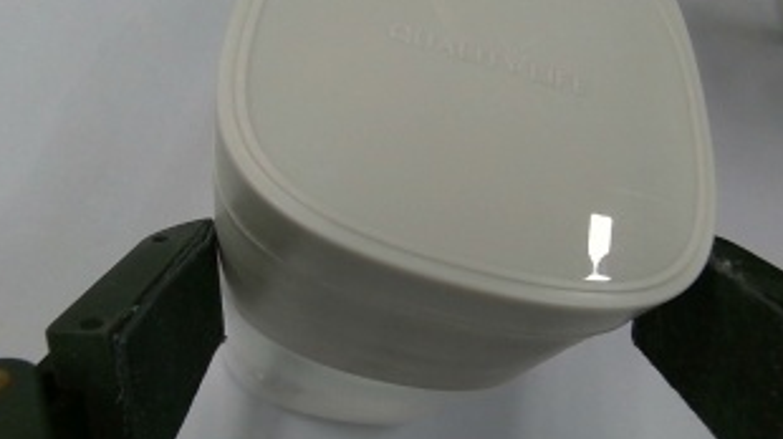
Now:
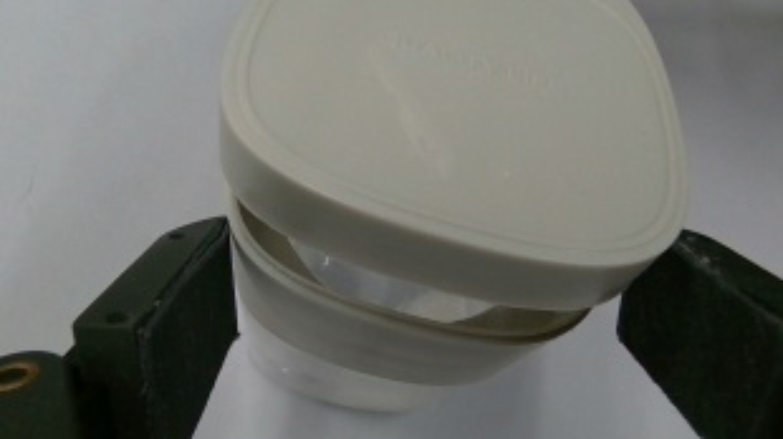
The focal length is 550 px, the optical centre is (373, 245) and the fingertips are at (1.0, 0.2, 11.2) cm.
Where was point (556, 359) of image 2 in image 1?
[552, 368]
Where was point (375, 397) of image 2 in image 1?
[360, 406]
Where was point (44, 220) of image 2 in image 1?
out of view
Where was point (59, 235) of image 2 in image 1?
[4, 228]
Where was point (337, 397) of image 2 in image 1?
[322, 408]
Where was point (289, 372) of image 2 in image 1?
[266, 379]
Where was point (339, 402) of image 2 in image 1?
[323, 414]
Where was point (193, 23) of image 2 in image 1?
[165, 6]
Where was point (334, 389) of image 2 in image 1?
[321, 399]
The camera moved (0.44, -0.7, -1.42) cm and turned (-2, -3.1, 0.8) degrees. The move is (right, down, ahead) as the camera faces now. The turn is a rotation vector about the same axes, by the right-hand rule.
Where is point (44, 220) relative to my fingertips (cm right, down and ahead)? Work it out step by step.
Same point in image 1: out of view, so can't triangulate
Estimated depth: about 19.1 cm
Right of the camera = (x - centre x) * depth / focal length = (44 - 373) * 19.1 / 550 = -11.4 cm
Down from the camera = (y - centre y) * depth / focal length = (220 - 245) * 19.1 / 550 = -0.9 cm
Offset = (right, down, depth) - fingertips = (-11.4, -0.9, 19.1) - (1.0, 0.2, 11.2) = (-12.4, -1.1, 7.9) cm
Is that point where the fingertips would close? no
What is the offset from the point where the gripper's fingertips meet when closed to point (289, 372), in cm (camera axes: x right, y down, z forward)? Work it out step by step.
Same point in image 1: (266, 379)
Lens distortion: small
Without the rotation = (266, 379) rotated by (2, 3.1, -0.8) degrees = (299, 359)
Shift in y = 359 - 372 = -13 px
Pixels from centre = 359 - 245 = 114 px
Depth = (focal length * move down - pixels from centre * move ahead) / shift = (550 * (-0.7) - 114 * (-1.42)) / (-13) = (-385 - (-161.88)) / (-13) = -223.12 / (-13) = 17.2 cm
Right of the camera = (x - centre x) * depth / focal length = (289 - 373) * 17.2 / 550 = -2.6 cm
Down from the camera = (y - centre y) * depth / focal length = (372 - 245) * 17.2 / 550 = 4.0 cm
Offset = (right, down, depth) - fingertips = (-2.6, 4.0, 17.2) - (1.0, 0.2, 11.2) = (-3.6, 3.8, 6.0) cm
Is that point where the fingertips would close? no
